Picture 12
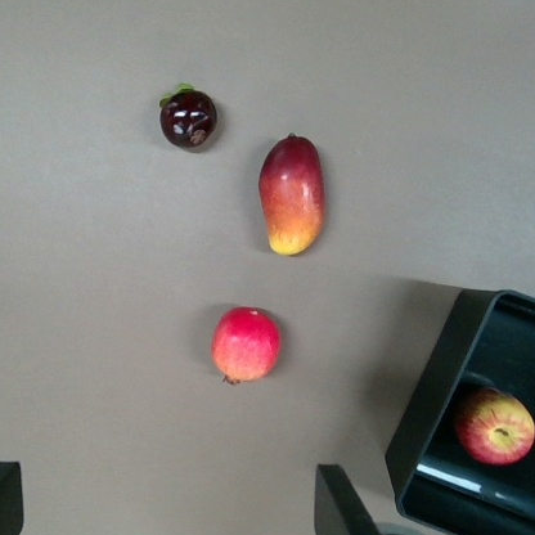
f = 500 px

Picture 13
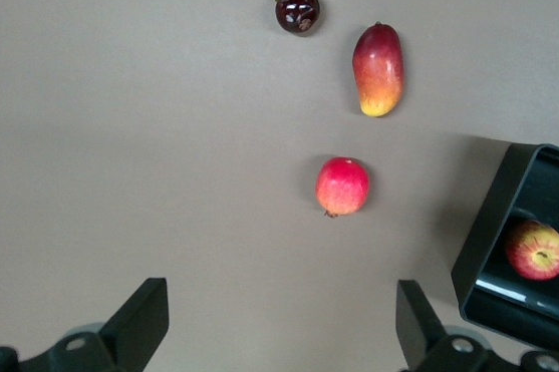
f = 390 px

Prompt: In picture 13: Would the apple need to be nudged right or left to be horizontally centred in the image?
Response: Left.

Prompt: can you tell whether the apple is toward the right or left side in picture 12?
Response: Right.

